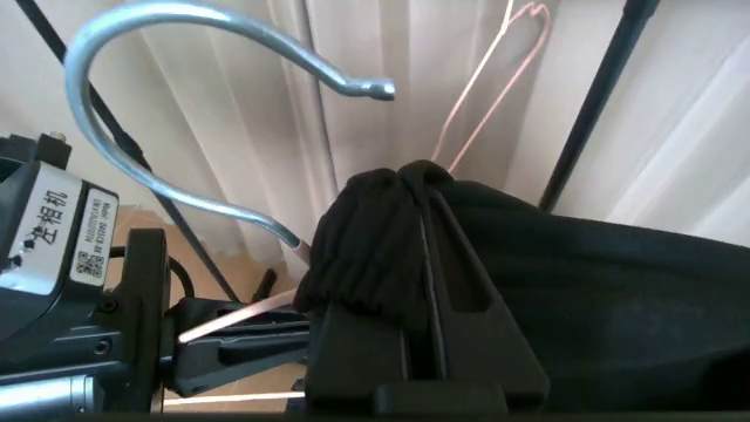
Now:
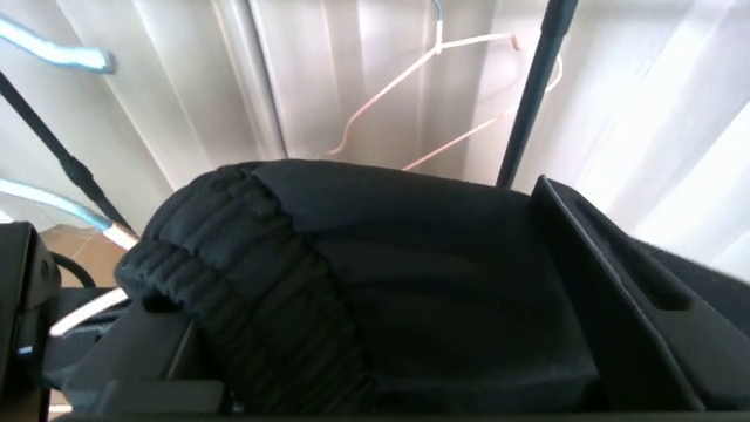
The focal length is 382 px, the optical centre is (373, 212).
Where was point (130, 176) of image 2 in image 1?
[179, 157]
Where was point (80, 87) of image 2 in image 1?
[139, 69]
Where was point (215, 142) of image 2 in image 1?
[262, 132]
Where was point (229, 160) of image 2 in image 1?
[275, 145]
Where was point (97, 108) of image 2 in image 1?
[154, 90]
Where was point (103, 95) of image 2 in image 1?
[160, 78]
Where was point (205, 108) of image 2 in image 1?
[257, 93]
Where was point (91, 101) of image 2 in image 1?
[149, 83]
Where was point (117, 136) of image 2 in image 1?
[170, 118]
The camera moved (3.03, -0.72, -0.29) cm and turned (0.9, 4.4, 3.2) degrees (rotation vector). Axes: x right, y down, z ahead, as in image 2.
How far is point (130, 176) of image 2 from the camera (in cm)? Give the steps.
Same point in image 1: (179, 157)
Lens distortion: small
With the camera's turn undone = (179, 157) rotated by (-0.9, -4.4, -3.2) degrees = (138, 173)
Shift in x = 138 - 130 = 8 px, too small to triangulate
Depth ≈ 112.9 cm
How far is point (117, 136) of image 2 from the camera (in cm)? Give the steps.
Same point in image 1: (170, 118)
Lens distortion: small
With the camera's turn undone = (170, 118) rotated by (-0.9, -4.4, -3.2) degrees = (126, 133)
Shift in x = 126 - 117 = 9 px, too small to triangulate
Depth ≈ 100.7 cm
